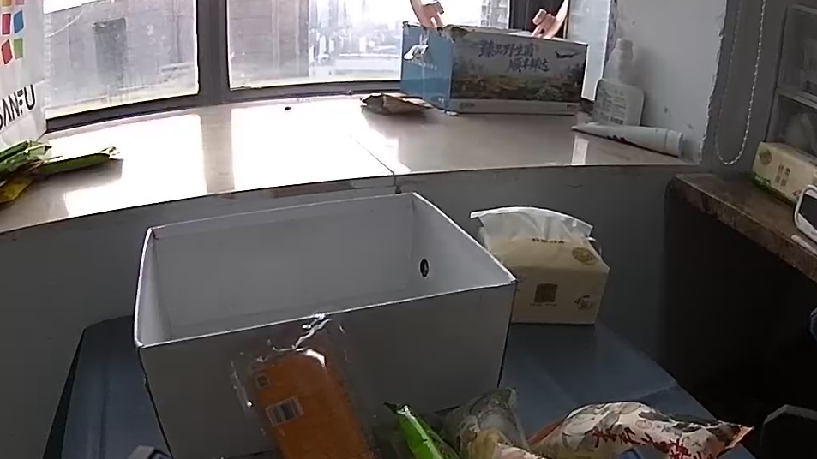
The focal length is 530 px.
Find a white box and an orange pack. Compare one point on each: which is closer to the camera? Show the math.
White box: at (400, 321), depth ~ 39.0 cm
Orange pack: at (296, 387), depth ~ 34.0 cm
Comparison: 34.0 < 39.0
Closer to the camera: orange pack
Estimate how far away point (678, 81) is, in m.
0.774
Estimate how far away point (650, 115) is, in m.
0.858
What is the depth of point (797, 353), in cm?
108.0
